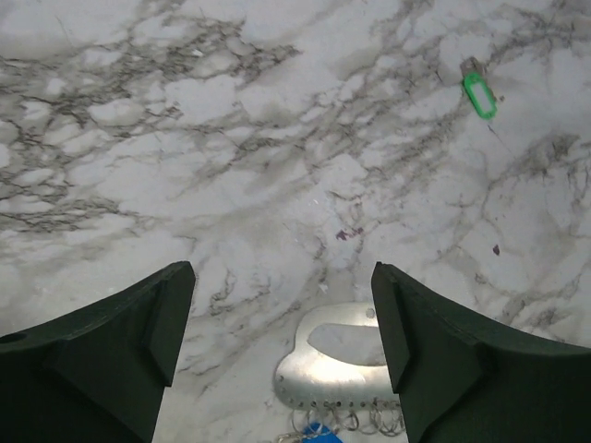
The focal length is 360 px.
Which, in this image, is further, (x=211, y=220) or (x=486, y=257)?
(x=486, y=257)

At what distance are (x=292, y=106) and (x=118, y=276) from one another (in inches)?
7.73

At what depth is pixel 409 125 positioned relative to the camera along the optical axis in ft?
1.110

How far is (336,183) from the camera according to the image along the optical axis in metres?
0.312

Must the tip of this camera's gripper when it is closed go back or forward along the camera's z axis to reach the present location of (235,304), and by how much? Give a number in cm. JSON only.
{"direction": "forward", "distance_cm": 12.8}

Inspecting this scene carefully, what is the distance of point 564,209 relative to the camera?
36.2 cm

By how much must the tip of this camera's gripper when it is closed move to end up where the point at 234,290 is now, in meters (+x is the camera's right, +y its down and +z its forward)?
(-0.043, 0.031, 0.130)

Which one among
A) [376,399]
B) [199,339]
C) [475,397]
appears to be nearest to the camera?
[475,397]

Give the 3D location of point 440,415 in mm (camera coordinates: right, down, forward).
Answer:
(32, 43, 82)

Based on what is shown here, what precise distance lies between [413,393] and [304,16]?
337 millimetres

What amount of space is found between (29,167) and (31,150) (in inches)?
0.51

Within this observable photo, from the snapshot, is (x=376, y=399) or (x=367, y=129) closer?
(x=376, y=399)

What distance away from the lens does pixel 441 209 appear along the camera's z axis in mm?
331

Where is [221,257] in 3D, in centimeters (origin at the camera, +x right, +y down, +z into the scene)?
(-6.0, 2.4, 28.1)

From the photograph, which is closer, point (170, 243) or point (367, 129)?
point (170, 243)

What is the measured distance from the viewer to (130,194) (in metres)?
0.274

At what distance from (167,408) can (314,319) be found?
0.124 meters

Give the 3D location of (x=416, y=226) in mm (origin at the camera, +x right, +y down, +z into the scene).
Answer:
(105, 0, 322)

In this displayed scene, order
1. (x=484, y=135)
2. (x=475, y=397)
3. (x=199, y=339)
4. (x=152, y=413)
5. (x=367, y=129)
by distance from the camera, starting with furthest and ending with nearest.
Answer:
1. (x=484, y=135)
2. (x=367, y=129)
3. (x=199, y=339)
4. (x=152, y=413)
5. (x=475, y=397)

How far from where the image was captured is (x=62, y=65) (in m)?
0.279

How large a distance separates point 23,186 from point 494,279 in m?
0.394

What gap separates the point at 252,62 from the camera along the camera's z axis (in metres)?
0.314

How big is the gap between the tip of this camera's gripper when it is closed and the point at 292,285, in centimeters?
14.3

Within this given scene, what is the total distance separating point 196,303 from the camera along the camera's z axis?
27.1 centimetres

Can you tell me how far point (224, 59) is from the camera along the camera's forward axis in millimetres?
309

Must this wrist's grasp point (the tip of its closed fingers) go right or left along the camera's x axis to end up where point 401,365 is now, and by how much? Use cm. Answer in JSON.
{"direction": "right", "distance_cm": 3.9}

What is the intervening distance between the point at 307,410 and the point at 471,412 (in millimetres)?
234
